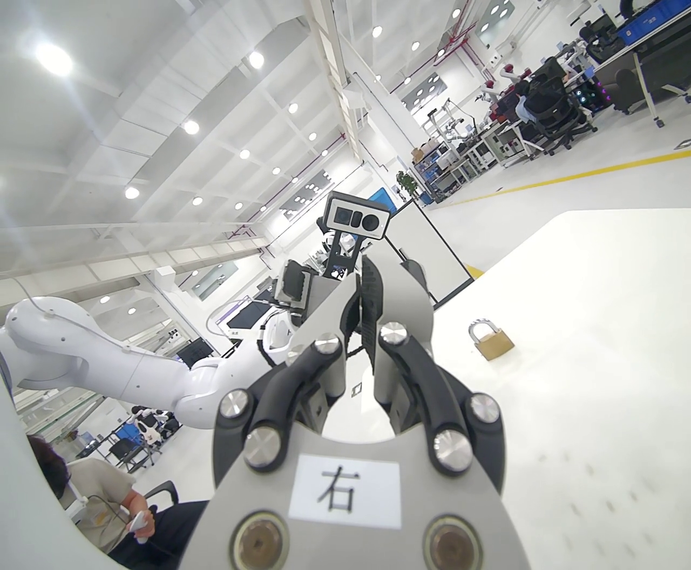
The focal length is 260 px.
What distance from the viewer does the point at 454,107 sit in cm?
599.1

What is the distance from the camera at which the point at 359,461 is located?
0.064m

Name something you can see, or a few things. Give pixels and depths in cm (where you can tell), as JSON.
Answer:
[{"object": "square brass-gold padlock", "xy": [492, 342], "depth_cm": 35.8}, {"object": "silver shackle", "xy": [481, 321]}]

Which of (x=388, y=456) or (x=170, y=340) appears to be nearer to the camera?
(x=388, y=456)

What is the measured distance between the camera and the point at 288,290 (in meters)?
0.301

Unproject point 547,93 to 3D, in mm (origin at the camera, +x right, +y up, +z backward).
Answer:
(2594, 2310, -3306)

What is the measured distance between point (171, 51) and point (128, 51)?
1.457 feet

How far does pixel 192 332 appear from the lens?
558.0cm

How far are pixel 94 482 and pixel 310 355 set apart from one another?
1361 mm

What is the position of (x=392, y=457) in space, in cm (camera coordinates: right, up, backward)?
(1.1, -5.0, -6.5)

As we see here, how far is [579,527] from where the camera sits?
159 mm

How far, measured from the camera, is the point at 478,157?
5.625 m

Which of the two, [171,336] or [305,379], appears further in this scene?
[171,336]

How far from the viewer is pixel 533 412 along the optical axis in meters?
0.261

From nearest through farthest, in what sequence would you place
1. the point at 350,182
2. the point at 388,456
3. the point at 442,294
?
the point at 388,456, the point at 442,294, the point at 350,182

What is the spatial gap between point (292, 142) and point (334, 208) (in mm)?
6409

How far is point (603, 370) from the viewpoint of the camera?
0.241 metres

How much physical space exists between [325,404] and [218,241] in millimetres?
7395
